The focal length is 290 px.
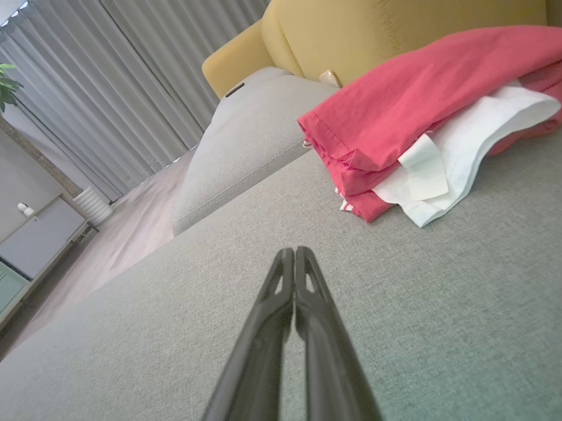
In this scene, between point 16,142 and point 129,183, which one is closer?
point 16,142

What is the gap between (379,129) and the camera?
248 millimetres

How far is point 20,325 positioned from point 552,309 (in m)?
2.810

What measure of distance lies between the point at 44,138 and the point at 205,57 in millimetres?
2137

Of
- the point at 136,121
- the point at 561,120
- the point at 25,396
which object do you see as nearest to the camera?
the point at 561,120

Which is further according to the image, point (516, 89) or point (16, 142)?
point (16, 142)

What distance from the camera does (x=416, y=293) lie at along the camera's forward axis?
0.162 meters

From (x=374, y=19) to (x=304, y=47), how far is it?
27.39 inches

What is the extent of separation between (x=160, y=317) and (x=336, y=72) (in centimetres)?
83.4

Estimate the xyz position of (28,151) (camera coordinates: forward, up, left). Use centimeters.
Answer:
(290.5, 58.6, 249.2)

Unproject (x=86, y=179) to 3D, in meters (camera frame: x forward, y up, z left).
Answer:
(3.780, 0.396, 2.490)

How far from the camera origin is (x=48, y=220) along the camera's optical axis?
2.506 metres

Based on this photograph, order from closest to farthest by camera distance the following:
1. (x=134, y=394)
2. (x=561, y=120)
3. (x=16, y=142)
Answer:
(x=561, y=120), (x=134, y=394), (x=16, y=142)

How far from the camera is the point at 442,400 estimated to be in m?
0.119

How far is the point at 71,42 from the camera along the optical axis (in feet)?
10.504

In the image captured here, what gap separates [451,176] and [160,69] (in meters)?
3.860

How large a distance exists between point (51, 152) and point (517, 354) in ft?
14.326

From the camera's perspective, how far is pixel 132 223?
2.456 metres

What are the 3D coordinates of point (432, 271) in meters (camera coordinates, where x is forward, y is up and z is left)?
(0.167, -0.036, -0.091)

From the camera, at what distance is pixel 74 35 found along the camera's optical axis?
125.13 inches

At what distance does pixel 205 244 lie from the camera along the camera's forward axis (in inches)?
13.82

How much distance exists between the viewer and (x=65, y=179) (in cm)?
311.8
